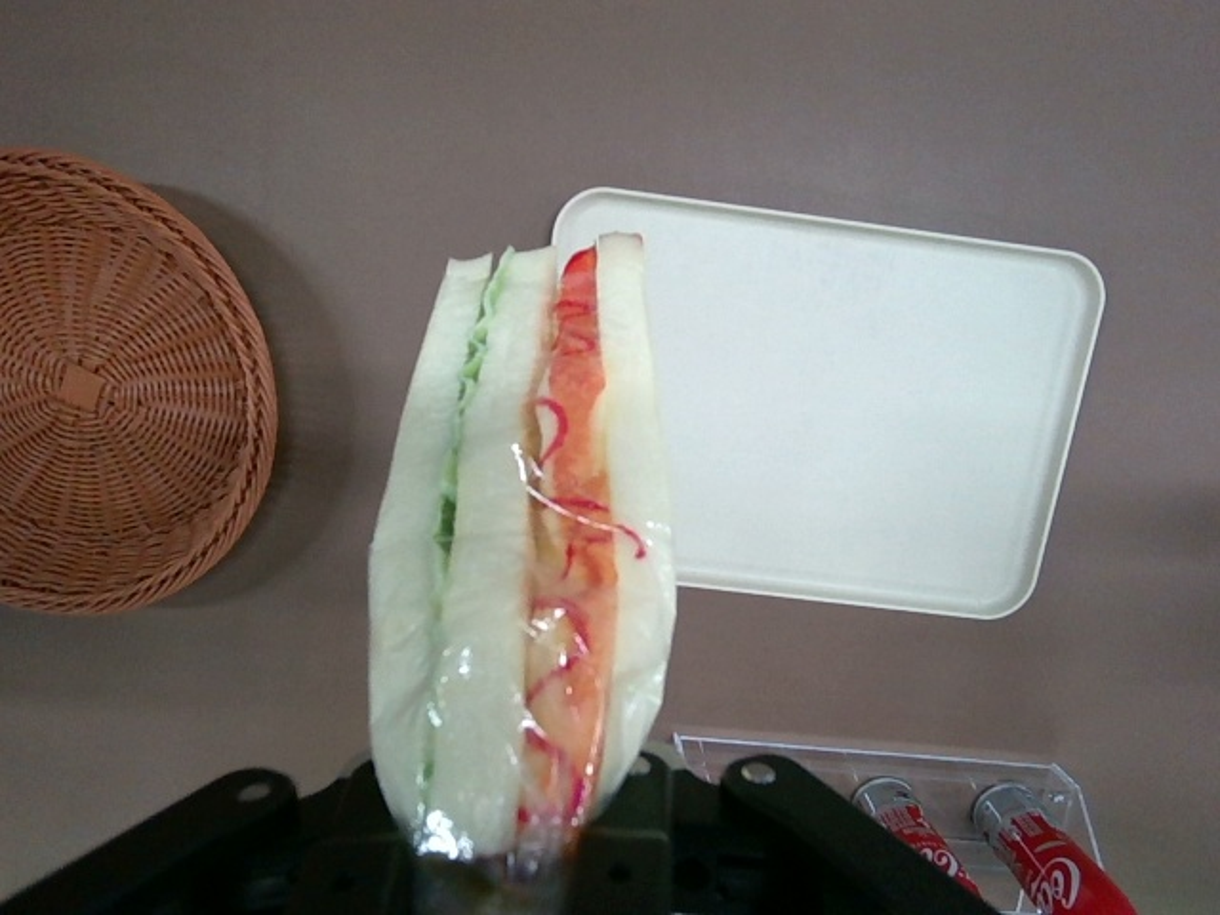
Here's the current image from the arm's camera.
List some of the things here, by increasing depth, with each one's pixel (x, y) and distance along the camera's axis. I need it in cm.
red soda can: [1057, 875]; 50.2 cm
brown wicker basket: [138, 399]; 50.4 cm
white rectangular tray: [864, 414]; 52.6 cm
red soda can: [891, 801]; 57.0 cm
clear plastic container: [946, 786]; 58.5 cm

